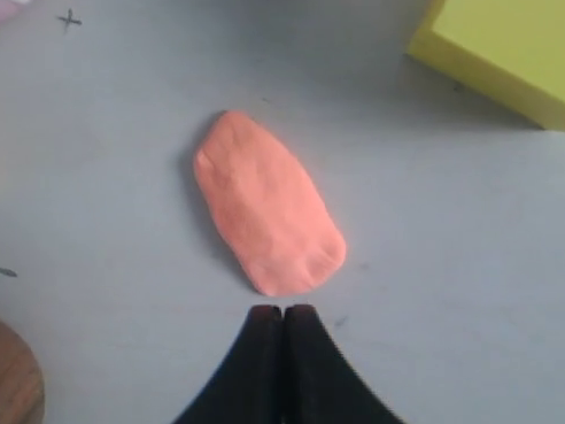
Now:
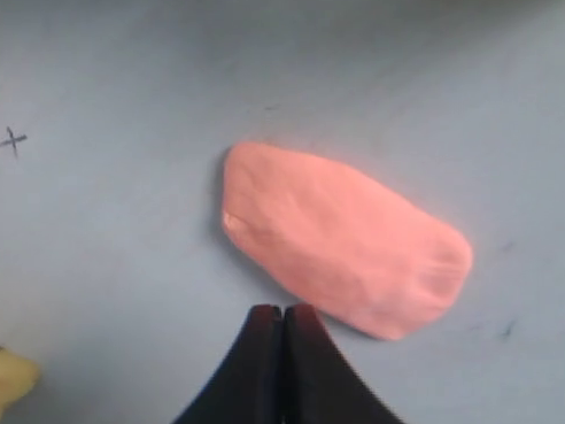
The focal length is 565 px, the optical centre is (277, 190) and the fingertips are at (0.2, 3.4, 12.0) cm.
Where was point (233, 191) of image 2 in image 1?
[216, 140]
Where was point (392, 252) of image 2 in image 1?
[300, 231]
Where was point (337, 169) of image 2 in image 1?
[291, 160]
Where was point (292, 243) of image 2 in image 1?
[239, 193]
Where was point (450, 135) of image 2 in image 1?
[368, 176]
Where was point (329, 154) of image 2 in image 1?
[290, 148]
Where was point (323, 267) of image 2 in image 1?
[251, 219]
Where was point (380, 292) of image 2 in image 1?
[279, 254]
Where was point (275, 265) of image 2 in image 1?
[218, 204]
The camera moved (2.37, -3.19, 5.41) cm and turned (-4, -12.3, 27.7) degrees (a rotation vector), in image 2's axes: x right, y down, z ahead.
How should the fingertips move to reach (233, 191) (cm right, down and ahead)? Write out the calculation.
Same point in image 1: (216, 140)
Lens distortion: small
Corrected for the turn = (216, 140) rotated by (4, 12.3, -27.7) degrees = (307, 107)
Shift in y = 107 - 191 = -84 px
Pixels from centre = 107 - 190 = -83 px
Depth = (focal length * move down - pixels from centre * move ahead) / shift = (565 * (-3.19) - (-83) * 5.41) / (-84) = (-1802.35 - (-449.03)) / (-84) = -1353.32 / (-84) = 16.1 cm
Right of the camera = (x - centre x) * depth / focal length = (233 - 277) * 16.1 / 565 = -1.3 cm
Down from the camera = (y - centre y) * depth / focal length = (191 - 190) * 16.1 / 565 = 0.0 cm
From the fingertips = (right, down, depth) - fingertips = (-1.3, 0.0, 16.1) - (0.2, 3.4, 12.0) = (-1.5, -3.4, 4.1) cm
Would closing now pinch that exact spot? no
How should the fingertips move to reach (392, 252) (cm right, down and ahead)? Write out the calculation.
Same point in image 1: (300, 231)
Lens distortion: small
Corrected for the turn = (300, 231) rotated by (4, 12.3, -27.7) degrees = (427, 148)
Shift in y = 148 - 252 = -104 px
Pixels from centre = 148 - 190 = -42 px
Depth = (focal length * move down - pixels from centre * move ahead) / shift = (565 * (-3.19) - (-42) * 5.41) / (-104) = (-1802.35 - (-227.22)) / (-104) = -1575.13 / (-104) = 15.1 cm
Right of the camera = (x - centre x) * depth / focal length = (392 - 277) * 15.1 / 565 = 3.1 cm
Down from the camera = (y - centre y) * depth / focal length = (252 - 190) * 15.1 / 565 = 1.7 cm
From the fingertips = (right, down, depth) - fingertips = (3.1, 1.7, 15.1) - (0.2, 3.4, 12.0) = (2.9, -1.7, 3.1) cm
Would closing now pinch that exact spot? no
